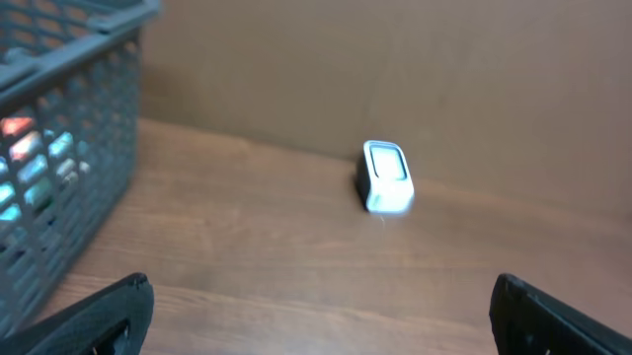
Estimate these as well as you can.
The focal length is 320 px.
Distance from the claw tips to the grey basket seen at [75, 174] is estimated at 13 inches.
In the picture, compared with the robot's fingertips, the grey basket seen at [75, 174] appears higher.
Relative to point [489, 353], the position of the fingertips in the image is higher.
